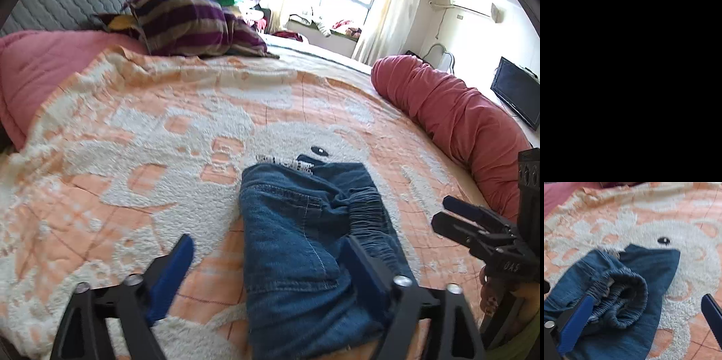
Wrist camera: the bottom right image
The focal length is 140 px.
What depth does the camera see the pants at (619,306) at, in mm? Approx. 169 millimeters.
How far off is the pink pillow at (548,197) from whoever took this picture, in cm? Approx. 53.0 centimeters.
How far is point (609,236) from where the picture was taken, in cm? Approx. 37.6 centimeters.
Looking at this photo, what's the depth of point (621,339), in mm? Approx. 160 millimeters.
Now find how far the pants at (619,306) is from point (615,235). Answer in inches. Approx. 9.8 inches.
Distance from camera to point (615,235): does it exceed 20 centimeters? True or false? True.
